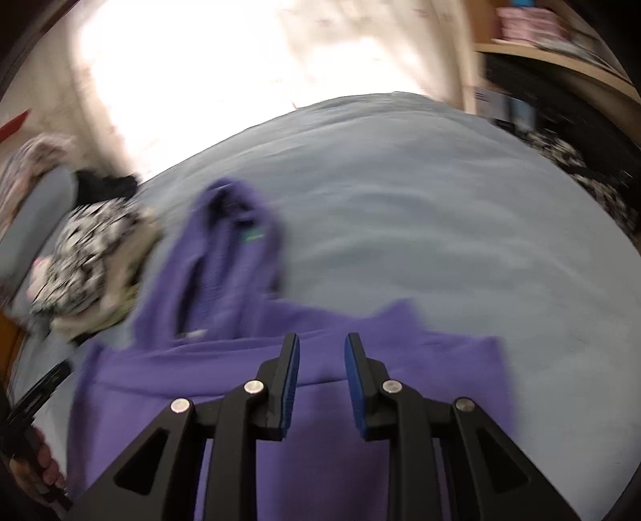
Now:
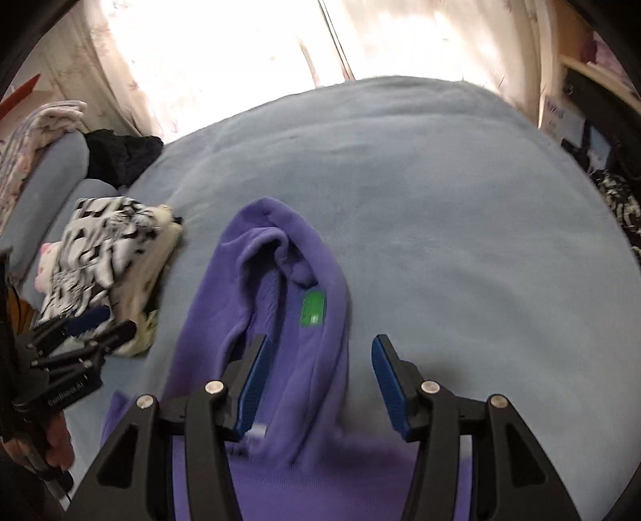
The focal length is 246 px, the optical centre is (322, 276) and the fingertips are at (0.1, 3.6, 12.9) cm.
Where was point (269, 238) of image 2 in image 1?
[223, 188]
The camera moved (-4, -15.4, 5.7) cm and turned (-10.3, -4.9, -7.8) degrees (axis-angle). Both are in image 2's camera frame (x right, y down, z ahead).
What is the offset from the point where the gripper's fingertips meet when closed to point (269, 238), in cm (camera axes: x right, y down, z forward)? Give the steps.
Match in image 1: (223, 188)
Lens distortion: too large to triangulate
Depth: about 25.3 cm
Right of the camera = (x - centre x) * depth / focal length = (269 - 322) * 25.3 / 246 = -5.5 cm
Down from the camera = (y - centre y) * depth / focal length = (238 - 276) * 25.3 / 246 = -3.9 cm
Offset = (right, down, depth) - fingertips = (-5.5, -3.9, 25.3) - (0.1, 3.6, 12.9) = (-5.6, -7.5, 12.4) cm
If I closed now, would that point be between the fingertips? no
